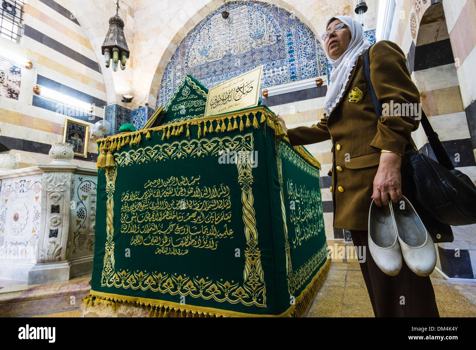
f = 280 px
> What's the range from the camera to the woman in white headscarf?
The distance between the lens and the woman in white headscarf is 1.049 m.
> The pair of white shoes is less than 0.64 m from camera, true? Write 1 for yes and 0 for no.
0
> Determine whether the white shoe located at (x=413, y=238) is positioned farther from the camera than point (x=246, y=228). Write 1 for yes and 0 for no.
0
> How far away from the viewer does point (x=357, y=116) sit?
Seen from the camera, point (x=357, y=116) lies at a depth of 1.101 m.
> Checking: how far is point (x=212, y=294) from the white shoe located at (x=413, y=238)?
The real-world distance between point (x=212, y=294) and the white shoe located at (x=413, y=238) is approximately 0.996 m.
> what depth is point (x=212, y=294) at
In this image, the depth of point (x=212, y=294) is roughly 1.464 m.
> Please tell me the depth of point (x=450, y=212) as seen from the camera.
The camera depth at point (x=450, y=212) is 0.852 m.
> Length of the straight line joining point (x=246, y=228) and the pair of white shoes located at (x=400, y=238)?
The real-world distance between point (x=246, y=228) and the pair of white shoes located at (x=400, y=238) is approximately 0.751 m.
